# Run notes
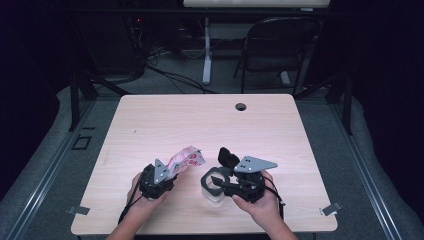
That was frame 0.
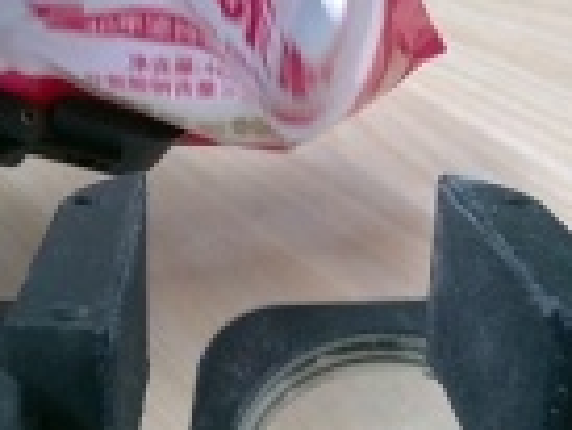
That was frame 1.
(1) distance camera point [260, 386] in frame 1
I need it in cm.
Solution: That's 17.9 centimeters.
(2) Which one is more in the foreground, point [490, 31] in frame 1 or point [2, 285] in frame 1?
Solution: Point [2, 285] in frame 1.
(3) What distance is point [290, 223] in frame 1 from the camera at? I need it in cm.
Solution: Depth: 31.9 centimeters.
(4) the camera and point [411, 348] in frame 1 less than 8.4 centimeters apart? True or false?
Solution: False
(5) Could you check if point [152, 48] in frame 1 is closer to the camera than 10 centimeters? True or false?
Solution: False
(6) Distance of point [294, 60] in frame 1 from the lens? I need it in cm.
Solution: Somewhere near 18.6 centimeters.
